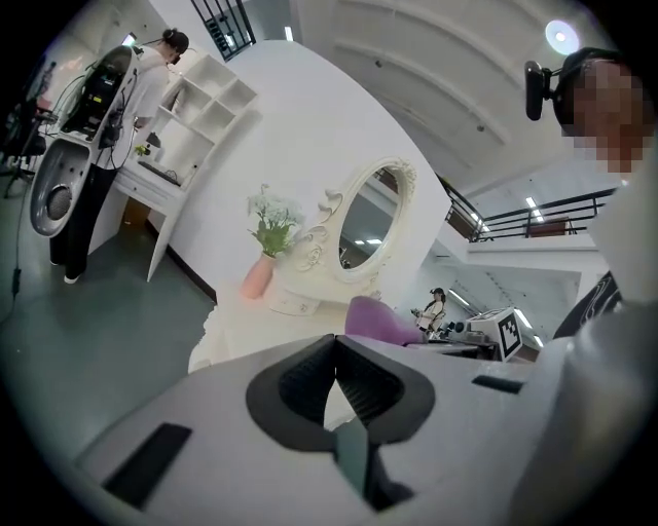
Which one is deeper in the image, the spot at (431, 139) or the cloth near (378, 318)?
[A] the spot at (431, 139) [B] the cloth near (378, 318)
[A]
